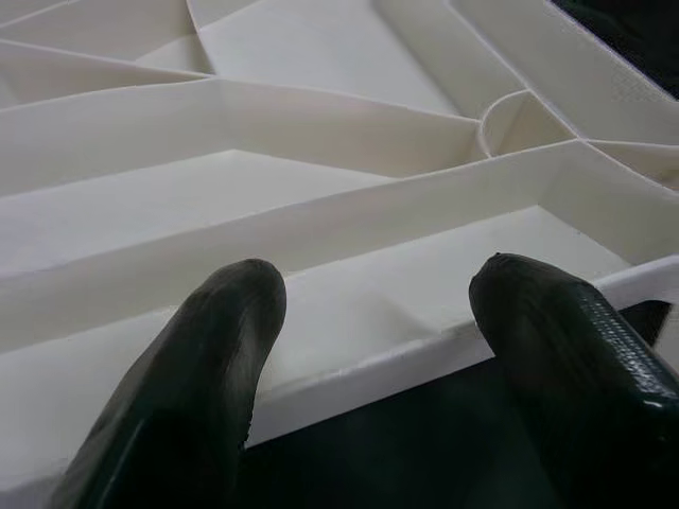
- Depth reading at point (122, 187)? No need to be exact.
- 17 centimetres.
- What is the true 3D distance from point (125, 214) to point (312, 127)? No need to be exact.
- 8 centimetres.
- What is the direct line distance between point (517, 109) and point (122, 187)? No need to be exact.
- 16 centimetres.
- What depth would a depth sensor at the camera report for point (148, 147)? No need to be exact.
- 17 centimetres.
